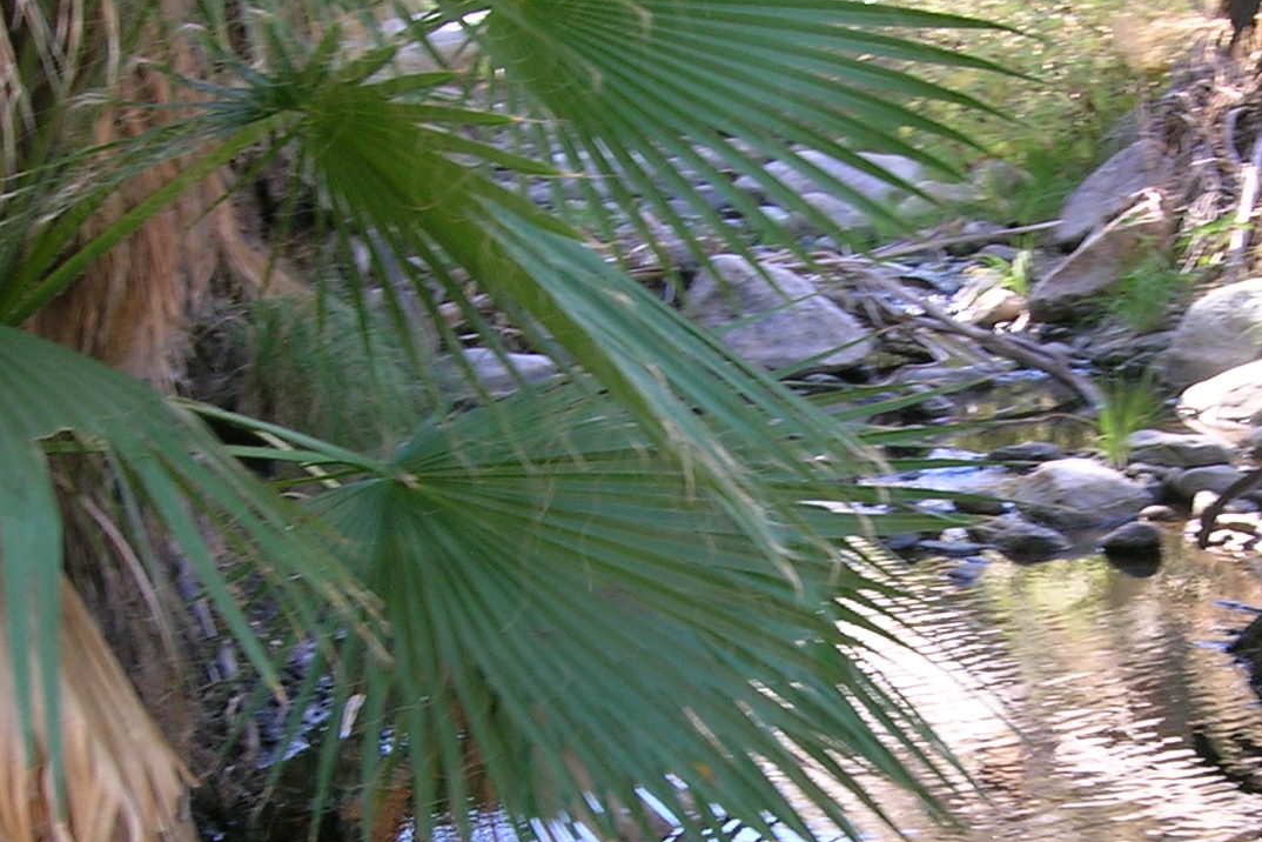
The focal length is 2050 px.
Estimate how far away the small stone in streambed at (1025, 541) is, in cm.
789.5
